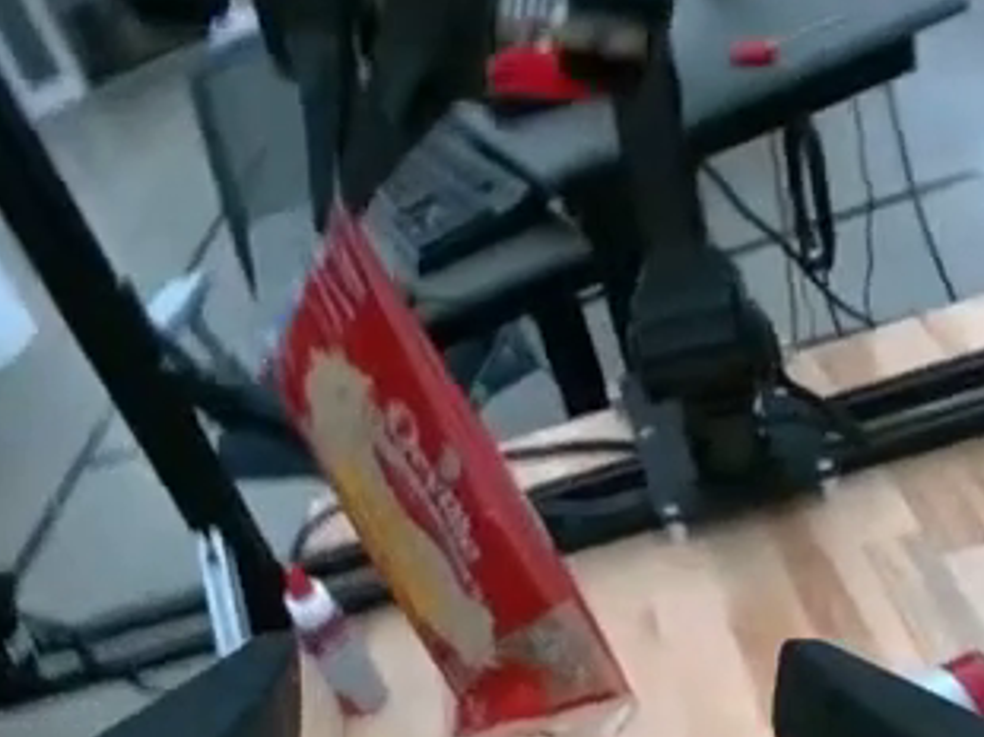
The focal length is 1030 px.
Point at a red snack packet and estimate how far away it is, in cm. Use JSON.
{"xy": [439, 516], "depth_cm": 31.4}
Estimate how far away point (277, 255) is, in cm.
145.6
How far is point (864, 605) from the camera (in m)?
0.620
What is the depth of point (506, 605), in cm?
30.7
